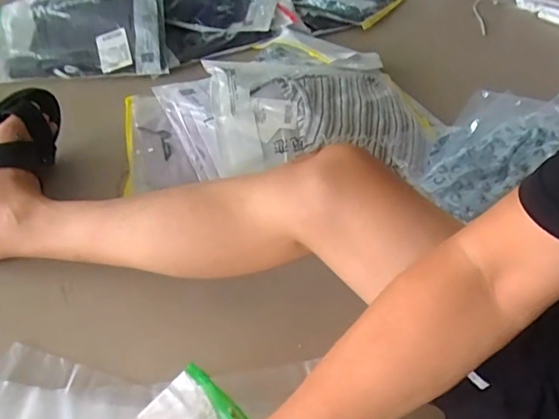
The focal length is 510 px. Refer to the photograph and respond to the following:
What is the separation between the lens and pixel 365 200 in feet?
1.683

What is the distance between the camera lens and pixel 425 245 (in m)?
0.482

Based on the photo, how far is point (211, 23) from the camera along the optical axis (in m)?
1.165

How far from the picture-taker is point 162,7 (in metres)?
1.155

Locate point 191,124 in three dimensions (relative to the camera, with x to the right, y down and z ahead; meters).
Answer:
(-0.145, -0.141, 0.845)

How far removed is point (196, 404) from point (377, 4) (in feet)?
3.907

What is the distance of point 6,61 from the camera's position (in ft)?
3.396

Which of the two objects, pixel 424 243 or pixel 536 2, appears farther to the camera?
pixel 536 2

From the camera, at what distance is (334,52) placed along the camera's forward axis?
3.456 ft

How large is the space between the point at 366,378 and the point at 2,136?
2.041 ft

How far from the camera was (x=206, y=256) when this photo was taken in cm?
57.7

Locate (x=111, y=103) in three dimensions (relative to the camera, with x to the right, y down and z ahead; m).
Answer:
(-0.334, -0.210, 1.018)

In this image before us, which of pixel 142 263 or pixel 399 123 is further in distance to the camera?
pixel 399 123

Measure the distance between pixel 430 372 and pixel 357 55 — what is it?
2.592ft

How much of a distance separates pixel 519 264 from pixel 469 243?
4.2cm

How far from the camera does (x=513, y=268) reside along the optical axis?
0.376 meters

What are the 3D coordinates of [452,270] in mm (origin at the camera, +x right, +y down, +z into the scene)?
(135, 48, 400)

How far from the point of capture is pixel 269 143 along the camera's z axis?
0.824 meters

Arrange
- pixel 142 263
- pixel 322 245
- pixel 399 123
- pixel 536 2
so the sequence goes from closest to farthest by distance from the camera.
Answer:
pixel 322 245 < pixel 142 263 < pixel 399 123 < pixel 536 2

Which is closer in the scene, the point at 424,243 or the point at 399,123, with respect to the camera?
the point at 424,243

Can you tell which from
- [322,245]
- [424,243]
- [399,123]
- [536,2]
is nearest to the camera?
[424,243]

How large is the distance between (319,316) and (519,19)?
112.2 cm

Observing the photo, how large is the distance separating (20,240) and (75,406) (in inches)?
9.06
